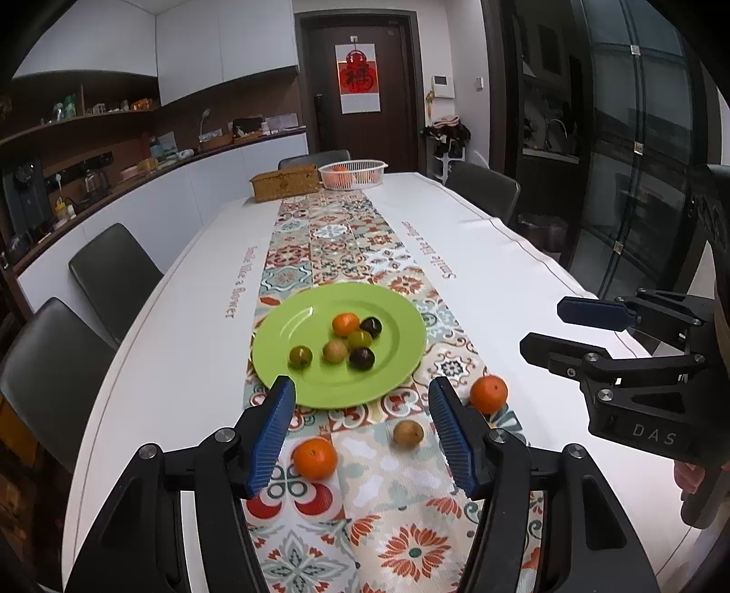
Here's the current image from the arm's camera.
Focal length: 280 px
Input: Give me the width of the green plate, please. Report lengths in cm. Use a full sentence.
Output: Width-wise, the green plate comes in at 21.6cm.
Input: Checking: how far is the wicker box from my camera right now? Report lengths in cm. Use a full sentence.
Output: From where the picture was taken, the wicker box is about 94.9cm away.
